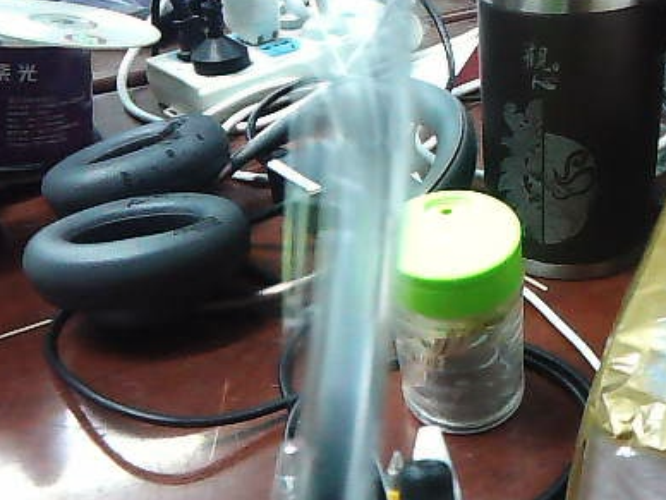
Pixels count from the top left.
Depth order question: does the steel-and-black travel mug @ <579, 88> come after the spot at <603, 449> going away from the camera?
Yep

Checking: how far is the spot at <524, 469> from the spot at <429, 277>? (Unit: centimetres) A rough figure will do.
9 cm

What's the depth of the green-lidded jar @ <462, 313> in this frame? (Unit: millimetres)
252 mm

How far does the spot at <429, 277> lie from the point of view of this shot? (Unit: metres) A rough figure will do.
0.25 m

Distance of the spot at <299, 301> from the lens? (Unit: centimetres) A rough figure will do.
38 cm

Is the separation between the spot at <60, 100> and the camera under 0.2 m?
Nope

